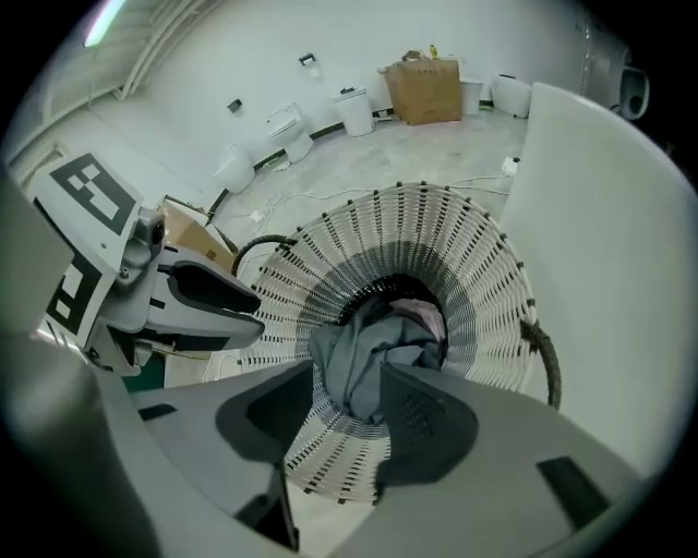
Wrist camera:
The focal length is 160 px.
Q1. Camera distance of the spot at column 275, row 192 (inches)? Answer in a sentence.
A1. In camera coordinates, the spot at column 275, row 192 has a depth of 55.7 inches.

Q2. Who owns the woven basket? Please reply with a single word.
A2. Unknown

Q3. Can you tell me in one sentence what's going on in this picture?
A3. A gripper's jaws are positioned over a woven basket with crumpled fabric inside, while another gripper is visible on the left and a cardboard box and white bins stand along the far wall.

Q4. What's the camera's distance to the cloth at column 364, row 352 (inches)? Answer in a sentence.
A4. The cloth at column 364, row 352 lies at roughly 12.1 inches from the camera.

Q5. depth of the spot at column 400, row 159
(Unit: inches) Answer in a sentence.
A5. The spot at column 400, row 159 lies at roughly 37.9 inches from the camera.

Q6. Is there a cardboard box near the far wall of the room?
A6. Yes, a brown cardboard box stands by the far wall.

